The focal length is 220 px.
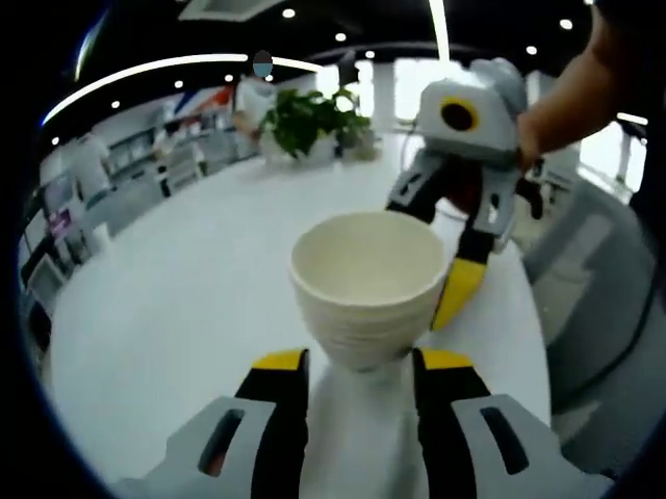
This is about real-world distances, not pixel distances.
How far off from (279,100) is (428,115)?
2.342ft

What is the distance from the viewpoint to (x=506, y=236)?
5.32 inches

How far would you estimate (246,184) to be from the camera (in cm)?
63.9

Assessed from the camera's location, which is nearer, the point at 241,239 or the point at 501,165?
the point at 501,165

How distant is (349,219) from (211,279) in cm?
24.7

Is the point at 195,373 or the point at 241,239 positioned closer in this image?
the point at 195,373

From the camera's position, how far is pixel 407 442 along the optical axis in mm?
110

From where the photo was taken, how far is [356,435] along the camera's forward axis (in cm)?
11.8

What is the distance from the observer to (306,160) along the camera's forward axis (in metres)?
0.727

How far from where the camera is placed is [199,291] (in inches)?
9.48

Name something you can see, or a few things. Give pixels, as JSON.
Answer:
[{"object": "white table", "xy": [157, 311]}]

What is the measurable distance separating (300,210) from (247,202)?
18.4 centimetres

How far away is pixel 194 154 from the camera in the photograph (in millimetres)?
2062

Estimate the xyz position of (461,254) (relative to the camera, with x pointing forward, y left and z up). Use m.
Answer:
(0.142, -0.074, 0.001)

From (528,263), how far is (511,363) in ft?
0.602

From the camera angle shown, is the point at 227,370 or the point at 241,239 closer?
the point at 227,370

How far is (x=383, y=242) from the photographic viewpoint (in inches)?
5.00

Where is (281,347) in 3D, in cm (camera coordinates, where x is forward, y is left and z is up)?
(18.2, 6.7, -8.4)
